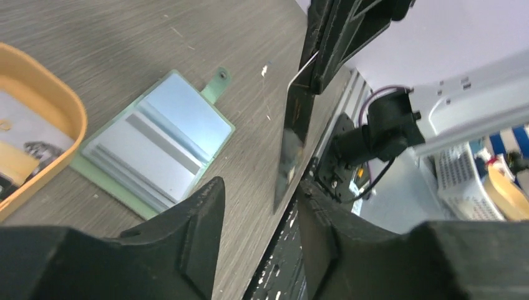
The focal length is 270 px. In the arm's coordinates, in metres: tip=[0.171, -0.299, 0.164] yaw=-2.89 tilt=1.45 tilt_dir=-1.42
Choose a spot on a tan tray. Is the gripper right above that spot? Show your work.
Tan tray: pixel (28, 81)
Where the gripper would land: (163, 235)
Gap right in the picture ≈ -0.134 m
Gap up in the picture ≈ 0.091 m
Picture right, in the arm's axes = (cos(yaw), sin(yaw)) = (cos(-2.89), sin(-2.89)) = (-0.969, -0.249)
Picture up, in the arm's axes = (-sin(yaw), cos(yaw)) = (0.249, -0.969)
Move = gap right · picture right + gap up · picture up = -0.134 · (-0.969, -0.249) + 0.091 · (0.249, -0.969) = (0.153, -0.055) m
Target = tip + move = (0.171, -0.299) + (0.153, -0.055) = (0.324, -0.354) m
Distance to move = √(0.153² + (-0.055)²) = 0.163 m
Lined up (within 0.02 m)? 0.163 ≥ 0.02, so no
